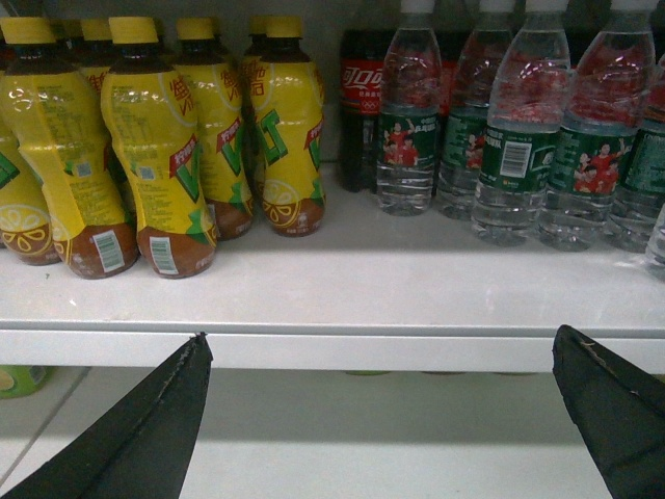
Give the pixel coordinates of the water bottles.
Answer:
[516,156]

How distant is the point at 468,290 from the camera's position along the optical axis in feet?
1.19

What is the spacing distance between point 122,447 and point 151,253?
1.043ft

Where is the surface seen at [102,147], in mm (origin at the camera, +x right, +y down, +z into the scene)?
(-191, -91, 333)

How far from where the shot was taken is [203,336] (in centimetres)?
10.5

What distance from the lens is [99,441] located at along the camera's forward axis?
0.219ft

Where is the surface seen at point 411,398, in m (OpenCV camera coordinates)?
(0.097, 0.189, 0.571)

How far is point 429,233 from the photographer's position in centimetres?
45.0

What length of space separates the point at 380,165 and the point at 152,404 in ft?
1.40

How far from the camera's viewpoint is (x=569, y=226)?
0.40m

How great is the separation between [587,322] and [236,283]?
28.9 centimetres

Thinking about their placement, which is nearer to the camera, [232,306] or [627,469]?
[627,469]

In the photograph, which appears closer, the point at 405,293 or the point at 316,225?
the point at 405,293

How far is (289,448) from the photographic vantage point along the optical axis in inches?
20.02

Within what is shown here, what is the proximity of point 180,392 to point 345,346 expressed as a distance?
0.792 feet

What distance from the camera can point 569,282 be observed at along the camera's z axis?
1.213 feet

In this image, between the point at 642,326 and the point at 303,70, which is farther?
the point at 303,70

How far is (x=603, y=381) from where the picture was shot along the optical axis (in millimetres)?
84
